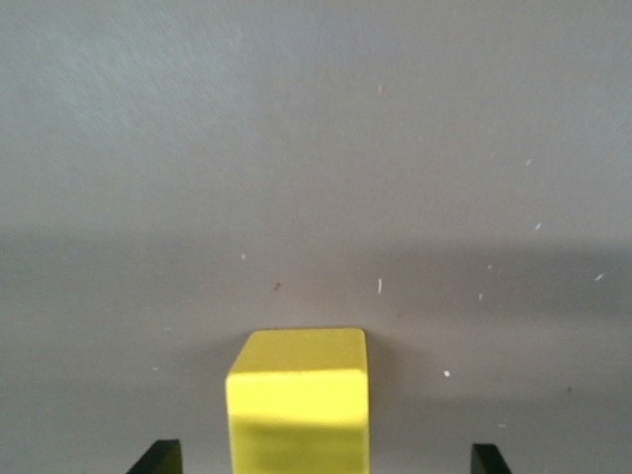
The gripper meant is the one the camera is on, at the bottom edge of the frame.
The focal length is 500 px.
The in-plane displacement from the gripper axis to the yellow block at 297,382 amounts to 0.5 in to the left and 0.9 in up.
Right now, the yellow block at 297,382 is 1.1 in from the gripper tips.
